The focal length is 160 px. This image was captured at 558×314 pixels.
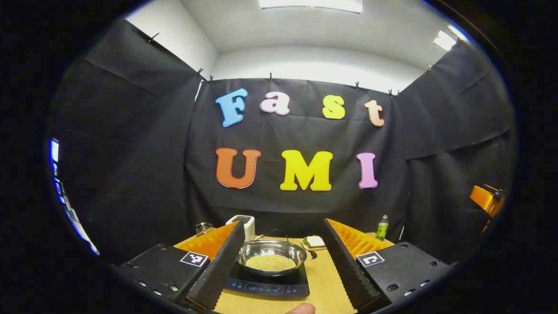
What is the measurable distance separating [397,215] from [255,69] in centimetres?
240.2

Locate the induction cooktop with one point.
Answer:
(268,285)

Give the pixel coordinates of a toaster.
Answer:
[250, 226]

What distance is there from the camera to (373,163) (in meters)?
0.986

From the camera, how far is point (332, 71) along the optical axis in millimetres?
1669

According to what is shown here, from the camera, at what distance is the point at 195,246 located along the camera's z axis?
0.088 metres

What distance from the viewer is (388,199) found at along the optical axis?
2.949 ft

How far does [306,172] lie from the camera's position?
100.3cm

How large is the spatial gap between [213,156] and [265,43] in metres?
2.310

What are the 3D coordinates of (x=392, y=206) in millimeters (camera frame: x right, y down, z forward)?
(840, 425, 870)

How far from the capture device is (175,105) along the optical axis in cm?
89.3

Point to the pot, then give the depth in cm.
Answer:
[271, 258], 49.5 cm

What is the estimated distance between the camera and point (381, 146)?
1005 millimetres

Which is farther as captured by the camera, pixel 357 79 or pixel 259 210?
pixel 357 79

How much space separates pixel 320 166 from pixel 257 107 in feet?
2.235

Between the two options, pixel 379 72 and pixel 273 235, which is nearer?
pixel 273 235

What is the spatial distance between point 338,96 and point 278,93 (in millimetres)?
503

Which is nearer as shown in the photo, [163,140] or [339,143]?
[163,140]

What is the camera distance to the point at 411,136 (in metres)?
0.909

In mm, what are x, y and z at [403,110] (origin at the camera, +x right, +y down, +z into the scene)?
(1140, -487, 1018)
